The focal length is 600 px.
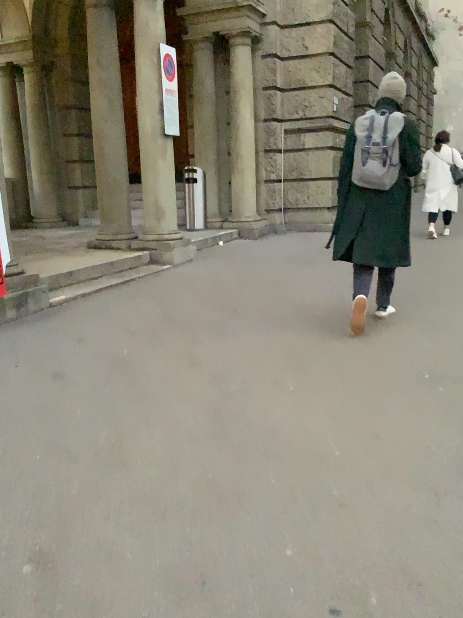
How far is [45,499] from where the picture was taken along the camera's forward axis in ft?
7.21

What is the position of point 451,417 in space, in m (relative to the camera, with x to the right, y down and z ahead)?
(1.06, 0.52, 2.91)

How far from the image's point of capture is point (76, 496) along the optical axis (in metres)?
2.22

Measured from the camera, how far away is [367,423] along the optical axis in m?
2.84

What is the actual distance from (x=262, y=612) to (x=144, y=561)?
1.36 ft

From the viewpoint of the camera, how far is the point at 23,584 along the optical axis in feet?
5.75

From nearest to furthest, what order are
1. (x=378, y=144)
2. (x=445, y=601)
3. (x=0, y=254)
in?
(x=445, y=601), (x=378, y=144), (x=0, y=254)

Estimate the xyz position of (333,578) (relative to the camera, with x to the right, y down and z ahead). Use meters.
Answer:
(0.30, 0.79, 1.78)

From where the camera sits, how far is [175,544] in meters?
1.94

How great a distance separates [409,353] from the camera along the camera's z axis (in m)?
3.88

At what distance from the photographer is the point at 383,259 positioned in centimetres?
429

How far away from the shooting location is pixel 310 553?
6.22ft

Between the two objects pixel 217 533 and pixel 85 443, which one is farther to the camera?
pixel 85 443

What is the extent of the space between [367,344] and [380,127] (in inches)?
58.1

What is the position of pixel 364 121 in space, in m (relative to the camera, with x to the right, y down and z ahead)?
(0.91, -1.28, 4.11)

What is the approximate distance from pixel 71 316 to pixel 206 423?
2.33 meters

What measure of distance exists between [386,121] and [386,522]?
9.49 ft

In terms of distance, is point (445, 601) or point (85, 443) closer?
point (445, 601)

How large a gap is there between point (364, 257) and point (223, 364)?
1328 millimetres

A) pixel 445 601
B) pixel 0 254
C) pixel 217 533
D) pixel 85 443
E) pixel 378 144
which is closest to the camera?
pixel 445 601

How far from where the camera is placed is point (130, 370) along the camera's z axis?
11.8ft

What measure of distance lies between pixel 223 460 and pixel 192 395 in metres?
0.74

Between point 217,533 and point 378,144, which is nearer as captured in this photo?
point 217,533
